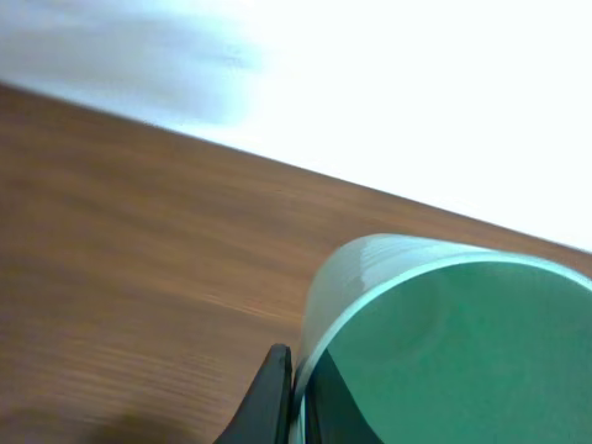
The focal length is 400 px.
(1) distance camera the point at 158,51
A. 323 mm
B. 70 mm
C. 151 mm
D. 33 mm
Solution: A. 323 mm
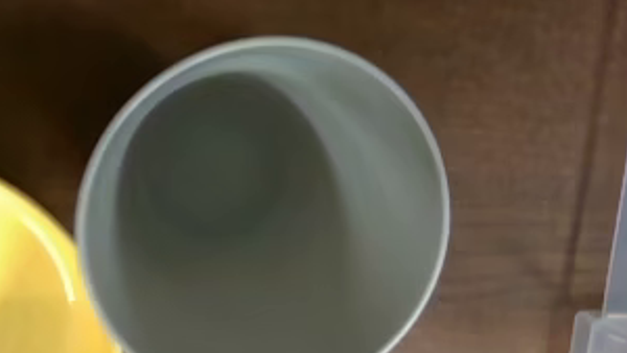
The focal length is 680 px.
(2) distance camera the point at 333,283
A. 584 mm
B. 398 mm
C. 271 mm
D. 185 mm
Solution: D. 185 mm
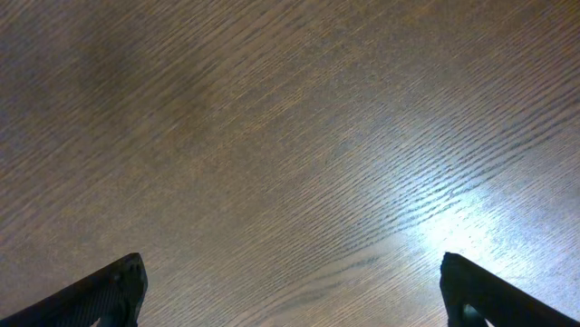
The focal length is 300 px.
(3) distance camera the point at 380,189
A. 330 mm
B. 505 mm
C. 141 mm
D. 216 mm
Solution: D. 216 mm
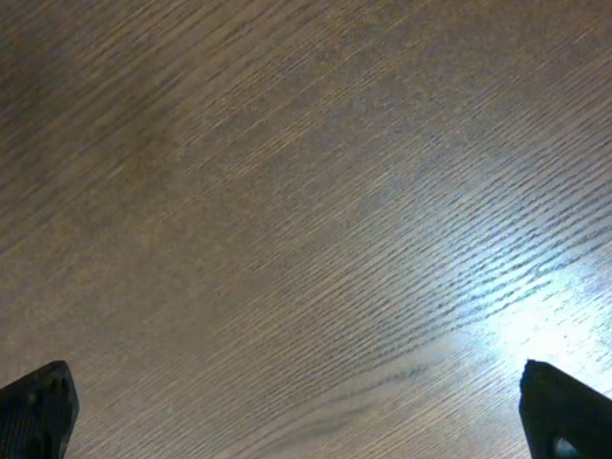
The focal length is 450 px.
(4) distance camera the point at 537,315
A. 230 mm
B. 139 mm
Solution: A. 230 mm
